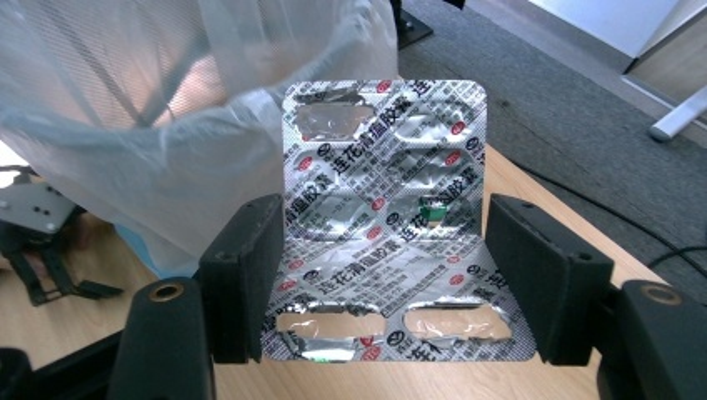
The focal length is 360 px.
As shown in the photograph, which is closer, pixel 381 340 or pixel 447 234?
pixel 381 340

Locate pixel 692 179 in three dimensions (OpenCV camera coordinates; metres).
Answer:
(1.119, -0.067, 1.186)

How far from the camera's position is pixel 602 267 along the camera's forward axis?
67mm

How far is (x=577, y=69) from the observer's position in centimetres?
147.4

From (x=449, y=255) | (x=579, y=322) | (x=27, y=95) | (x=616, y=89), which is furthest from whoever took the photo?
(x=616, y=89)

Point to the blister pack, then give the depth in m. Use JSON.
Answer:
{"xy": [387, 219], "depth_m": 0.130}

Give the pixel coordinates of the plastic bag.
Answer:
[125, 125]

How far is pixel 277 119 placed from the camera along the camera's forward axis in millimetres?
164

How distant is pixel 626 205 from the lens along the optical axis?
3.743 ft

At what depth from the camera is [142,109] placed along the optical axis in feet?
1.108

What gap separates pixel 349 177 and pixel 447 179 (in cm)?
3.5

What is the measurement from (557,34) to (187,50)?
172.4 centimetres

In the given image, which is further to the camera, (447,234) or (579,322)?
(447,234)

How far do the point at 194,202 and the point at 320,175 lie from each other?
0.090 metres

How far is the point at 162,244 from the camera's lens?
0.783 ft

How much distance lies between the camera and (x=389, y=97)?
125 millimetres

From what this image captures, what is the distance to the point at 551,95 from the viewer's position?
140.1cm

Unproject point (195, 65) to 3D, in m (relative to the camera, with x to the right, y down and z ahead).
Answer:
(-0.156, -0.133, 0.358)

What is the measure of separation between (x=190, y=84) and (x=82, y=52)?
10.2cm
